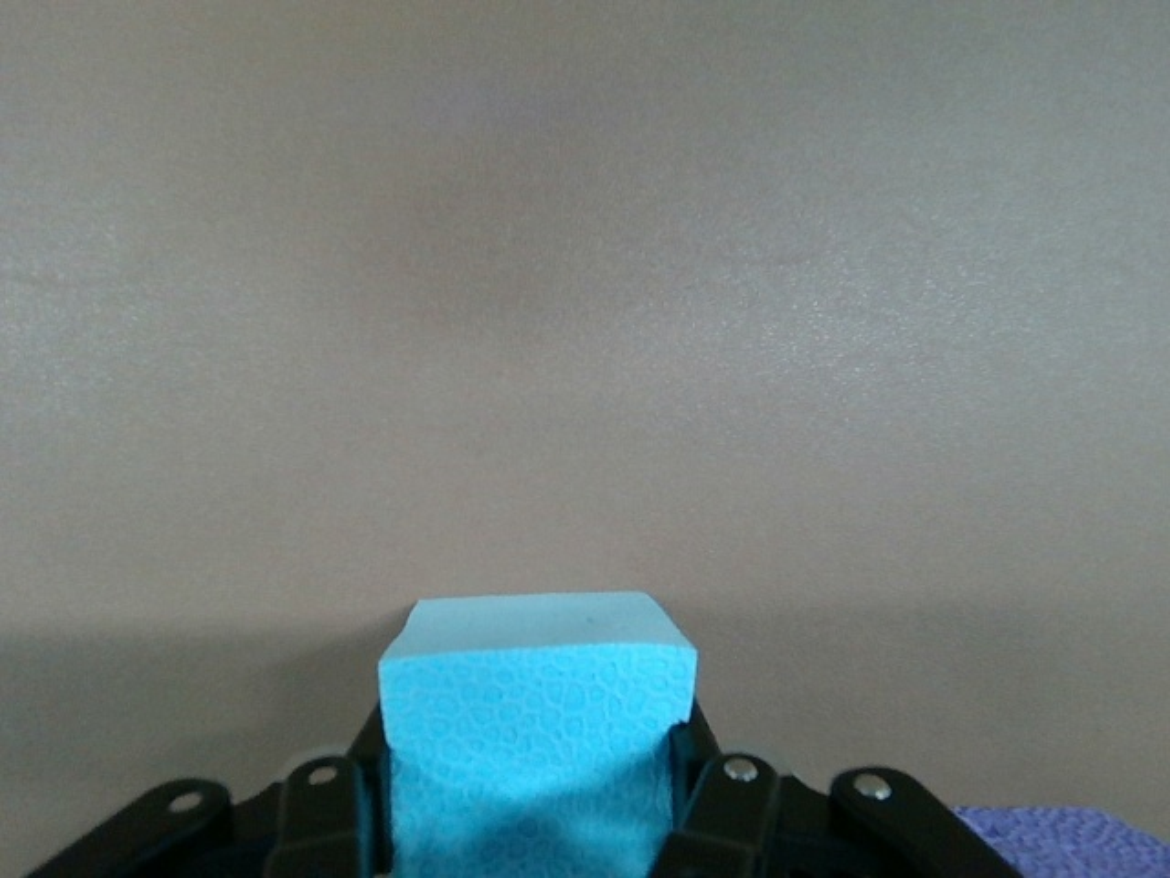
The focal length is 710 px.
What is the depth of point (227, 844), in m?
0.10
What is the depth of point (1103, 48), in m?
0.21
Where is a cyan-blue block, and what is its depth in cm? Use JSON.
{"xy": [531, 705], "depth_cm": 12.3}
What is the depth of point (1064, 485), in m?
0.20
